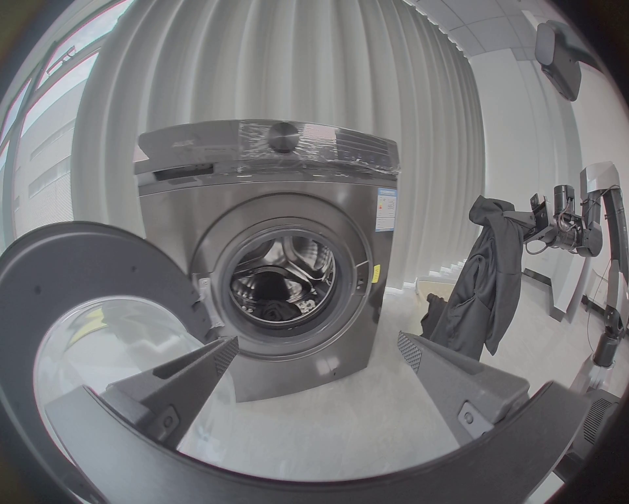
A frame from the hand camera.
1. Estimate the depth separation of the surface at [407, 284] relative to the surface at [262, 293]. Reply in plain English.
Depth difference is 56.2cm.
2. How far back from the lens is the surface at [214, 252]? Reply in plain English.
30.7cm or so.
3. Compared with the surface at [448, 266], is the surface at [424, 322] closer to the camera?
yes
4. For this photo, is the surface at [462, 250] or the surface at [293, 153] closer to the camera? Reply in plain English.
It's the surface at [293, 153].
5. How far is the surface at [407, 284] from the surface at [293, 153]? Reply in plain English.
My estimate is 133.0cm.
